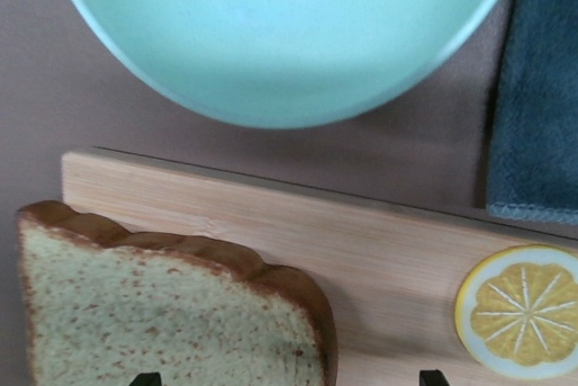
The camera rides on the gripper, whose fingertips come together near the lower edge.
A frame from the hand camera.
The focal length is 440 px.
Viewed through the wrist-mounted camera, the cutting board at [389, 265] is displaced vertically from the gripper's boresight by 39 mm up.
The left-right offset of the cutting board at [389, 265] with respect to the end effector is 39 mm to the right.
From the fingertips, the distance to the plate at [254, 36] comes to 124 mm.
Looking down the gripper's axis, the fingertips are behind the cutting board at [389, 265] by 17 mm.
